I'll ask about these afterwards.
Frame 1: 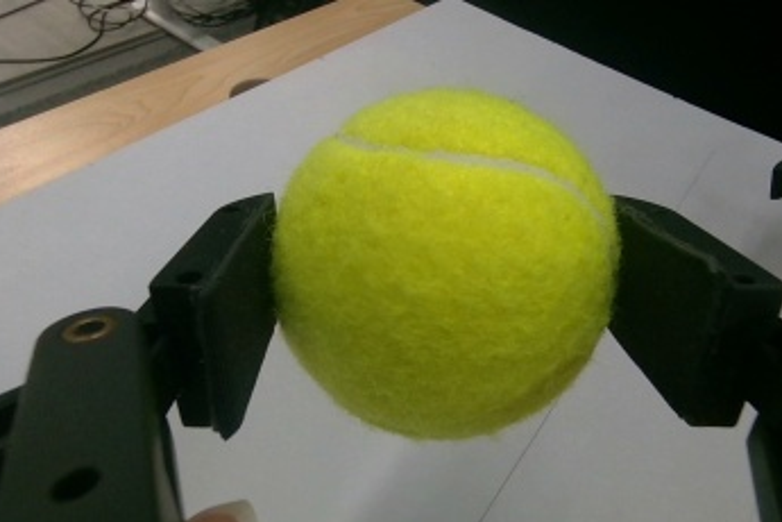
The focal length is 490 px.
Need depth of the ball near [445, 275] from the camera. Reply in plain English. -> It's roughly 8.1 centimeters from the lens.
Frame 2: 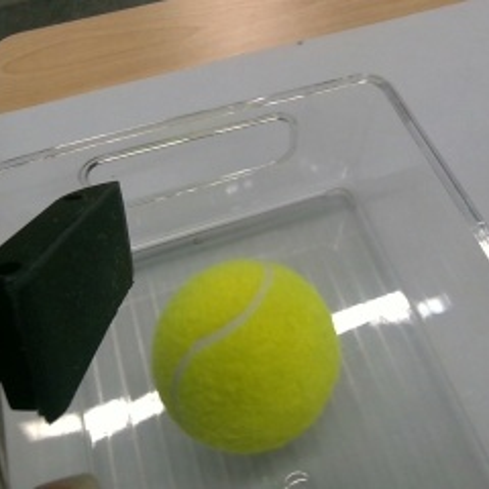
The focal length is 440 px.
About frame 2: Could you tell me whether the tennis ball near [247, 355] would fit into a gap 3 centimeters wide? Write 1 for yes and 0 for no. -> 0
